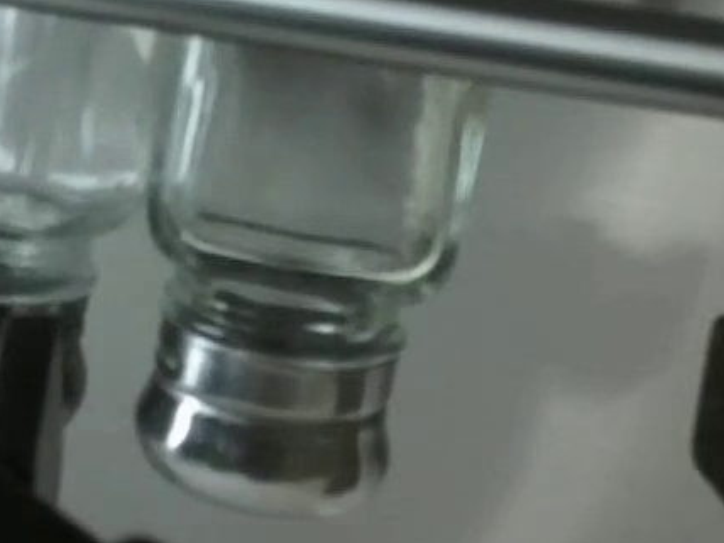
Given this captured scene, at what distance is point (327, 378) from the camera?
0.16m

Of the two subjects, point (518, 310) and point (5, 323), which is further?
point (518, 310)

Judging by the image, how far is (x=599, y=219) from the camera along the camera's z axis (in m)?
0.25

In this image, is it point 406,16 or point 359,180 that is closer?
point 406,16

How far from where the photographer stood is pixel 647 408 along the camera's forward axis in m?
0.28

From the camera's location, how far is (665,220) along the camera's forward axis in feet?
0.82

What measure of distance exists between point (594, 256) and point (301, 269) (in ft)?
0.36

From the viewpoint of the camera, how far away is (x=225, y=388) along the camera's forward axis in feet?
0.53

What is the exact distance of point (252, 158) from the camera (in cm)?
15.6

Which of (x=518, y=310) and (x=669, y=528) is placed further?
(x=669, y=528)

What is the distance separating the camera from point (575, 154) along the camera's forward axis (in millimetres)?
244

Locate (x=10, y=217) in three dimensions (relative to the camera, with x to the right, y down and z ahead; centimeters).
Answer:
(-4.5, -0.7, 15.6)

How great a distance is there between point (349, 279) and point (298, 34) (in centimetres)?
3.8

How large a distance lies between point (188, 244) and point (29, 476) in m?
0.05

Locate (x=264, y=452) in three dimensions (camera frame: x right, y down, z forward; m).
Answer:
(-0.013, 0.023, 0.162)

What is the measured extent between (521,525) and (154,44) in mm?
179

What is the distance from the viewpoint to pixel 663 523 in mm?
294

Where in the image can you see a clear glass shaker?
(317, 163)
